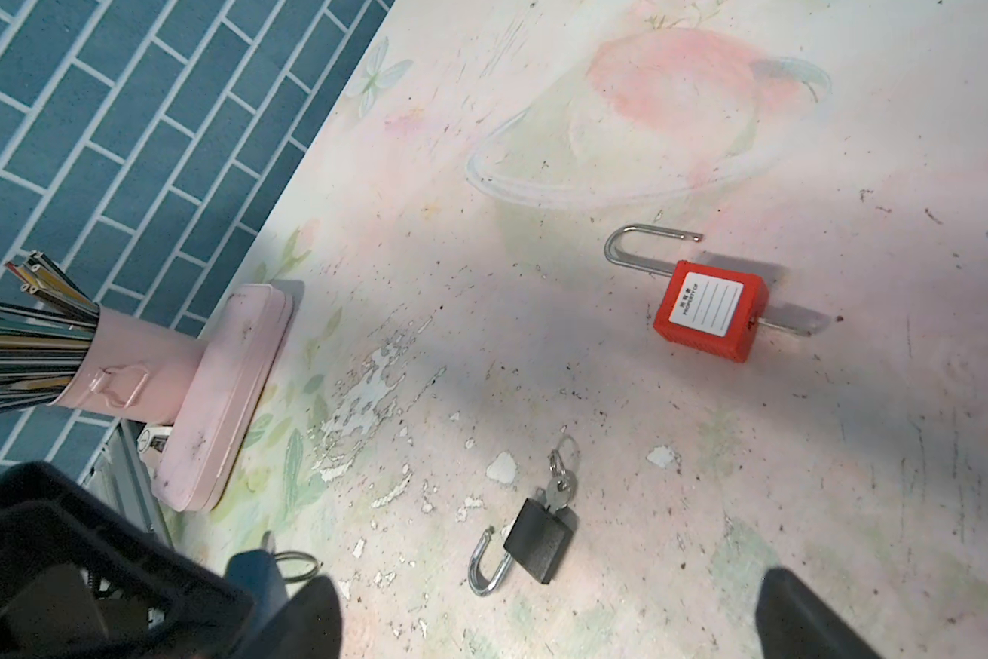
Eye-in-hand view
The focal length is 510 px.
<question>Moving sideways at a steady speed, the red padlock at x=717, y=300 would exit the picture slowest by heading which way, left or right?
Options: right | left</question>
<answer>left</answer>
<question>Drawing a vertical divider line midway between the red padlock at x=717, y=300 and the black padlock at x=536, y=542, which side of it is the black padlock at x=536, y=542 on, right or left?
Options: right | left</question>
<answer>left</answer>
